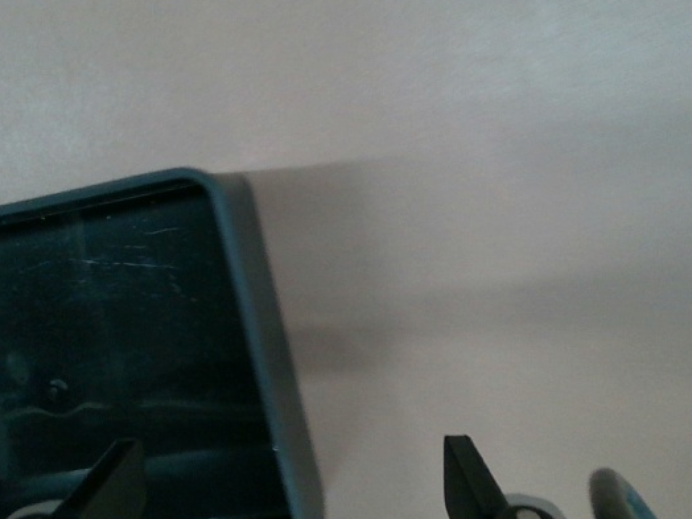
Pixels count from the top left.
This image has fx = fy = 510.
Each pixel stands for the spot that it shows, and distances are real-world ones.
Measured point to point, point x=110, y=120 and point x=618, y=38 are 264 mm apart.
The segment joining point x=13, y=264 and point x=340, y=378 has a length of 193 mm.
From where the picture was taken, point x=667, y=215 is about 282 mm away.
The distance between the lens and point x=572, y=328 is 299 mm.
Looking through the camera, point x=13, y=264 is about 270 mm away.
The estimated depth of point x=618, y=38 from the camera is 258 mm.
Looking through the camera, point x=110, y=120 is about 265 mm away.
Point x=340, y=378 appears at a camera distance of 307 mm.
